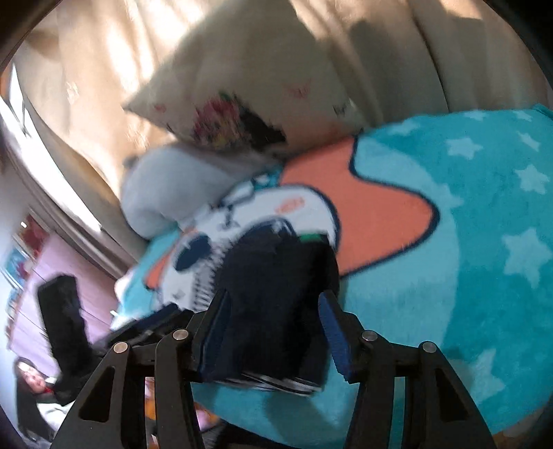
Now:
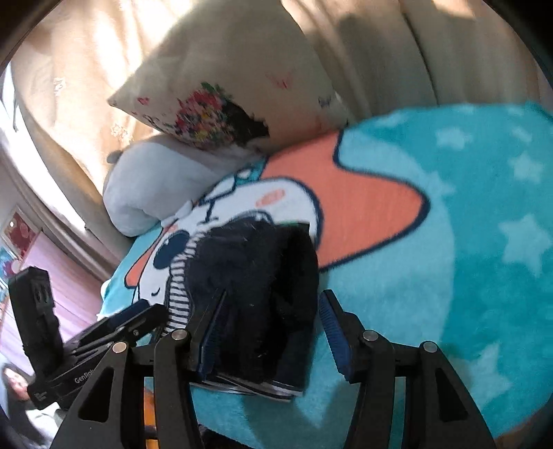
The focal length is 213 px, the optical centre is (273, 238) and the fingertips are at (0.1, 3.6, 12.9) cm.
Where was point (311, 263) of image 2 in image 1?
[333, 274]
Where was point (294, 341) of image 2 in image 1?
[317, 342]
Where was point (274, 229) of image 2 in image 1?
[294, 237]
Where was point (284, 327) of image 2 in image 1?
[307, 330]
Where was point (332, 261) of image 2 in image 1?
[349, 269]
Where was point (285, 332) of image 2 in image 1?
[308, 334]
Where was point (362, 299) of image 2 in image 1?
[375, 305]
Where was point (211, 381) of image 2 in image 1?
[235, 378]
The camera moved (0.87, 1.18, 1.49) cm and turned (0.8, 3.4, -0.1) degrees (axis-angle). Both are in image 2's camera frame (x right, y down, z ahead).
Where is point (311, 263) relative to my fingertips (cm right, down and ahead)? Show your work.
Same point in image 1: (333, 274)
Lens distortion: too large to triangulate
Estimated depth: about 13.8 cm
Right of the camera = (x - centre x) * depth / focal length = (311 - 273) * 13.8 / 213 = 2.5 cm
Down from the camera = (y - centre y) * depth / focal length = (263 - 238) * 13.8 / 213 = 1.6 cm
From the fingertips = (right, down, depth) - fingertips = (2.5, 1.6, 13.8) - (0.1, 3.6, 12.9) = (2.4, -2.0, 0.9) cm
Between the fingers? maybe
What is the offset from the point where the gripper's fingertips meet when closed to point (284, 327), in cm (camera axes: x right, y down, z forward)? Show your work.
Same point in image 1: (307, 330)
Lens distortion: too large to triangulate
Estimated depth: about 11.9 cm
Right of the camera: about 0.7 cm
Down from the camera: about 5.4 cm
From the fingertips = (right, down, depth) - fingertips = (0.7, 5.4, 11.9) - (0.1, 3.6, 12.9) = (0.6, 1.8, -1.0) cm
Between the fingers? maybe
